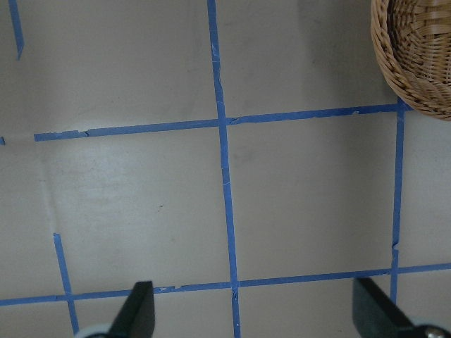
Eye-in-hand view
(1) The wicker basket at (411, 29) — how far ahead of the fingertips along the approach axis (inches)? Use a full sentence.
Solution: In the pointing direction, the distance still to close between the jaws and the wicker basket at (411, 29) is 10.3 in.
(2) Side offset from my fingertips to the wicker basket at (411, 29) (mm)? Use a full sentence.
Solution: Taken left-right from the claw, the wicker basket at (411, 29) is located 211 mm to the right.
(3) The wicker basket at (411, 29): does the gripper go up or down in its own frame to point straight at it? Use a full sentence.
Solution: In the gripper frame, pointing straight at the wicker basket at (411, 29) requires the gripper to move up.
